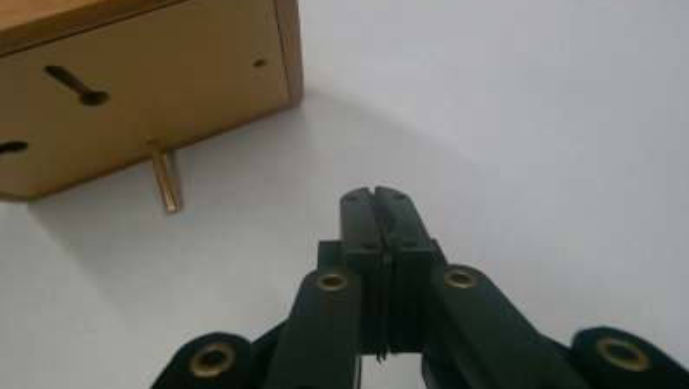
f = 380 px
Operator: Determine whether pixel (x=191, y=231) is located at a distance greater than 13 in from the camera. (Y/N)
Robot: N.
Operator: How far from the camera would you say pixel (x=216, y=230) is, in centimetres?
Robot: The camera is 19.2 cm from pixel (x=216, y=230).
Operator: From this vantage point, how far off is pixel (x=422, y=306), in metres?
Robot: Roughly 0.076 m from the viewpoint.
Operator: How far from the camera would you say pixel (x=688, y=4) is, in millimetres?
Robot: Its depth is about 258 mm.
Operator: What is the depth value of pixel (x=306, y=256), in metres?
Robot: Around 0.180 m.
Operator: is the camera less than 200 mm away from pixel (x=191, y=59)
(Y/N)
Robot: Y.
